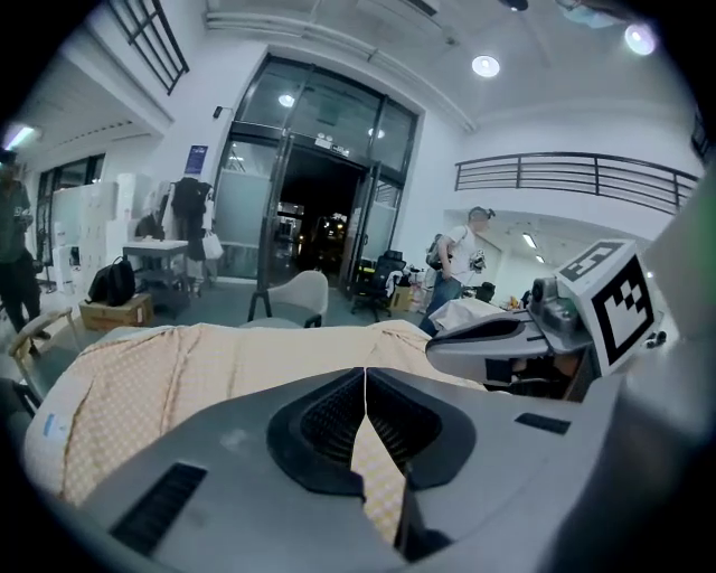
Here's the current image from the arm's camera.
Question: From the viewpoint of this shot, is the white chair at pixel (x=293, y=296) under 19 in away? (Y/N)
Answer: N

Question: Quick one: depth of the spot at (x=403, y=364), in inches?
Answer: about 18.5 in

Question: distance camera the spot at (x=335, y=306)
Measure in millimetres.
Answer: about 2633 mm

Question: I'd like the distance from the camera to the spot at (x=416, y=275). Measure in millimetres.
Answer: about 3150 mm

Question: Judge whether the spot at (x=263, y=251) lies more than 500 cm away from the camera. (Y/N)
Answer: N

